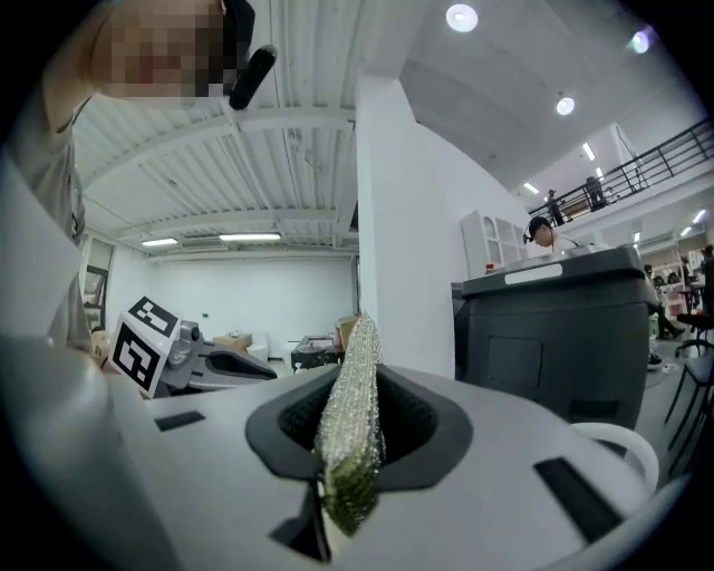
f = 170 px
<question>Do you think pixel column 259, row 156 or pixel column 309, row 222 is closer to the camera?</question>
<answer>pixel column 259, row 156</answer>
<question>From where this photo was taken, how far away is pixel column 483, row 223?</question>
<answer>approximately 151 centimetres</answer>
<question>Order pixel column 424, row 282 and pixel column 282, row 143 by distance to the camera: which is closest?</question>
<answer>pixel column 424, row 282</answer>
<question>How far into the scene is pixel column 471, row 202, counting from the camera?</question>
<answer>approximately 189 centimetres</answer>
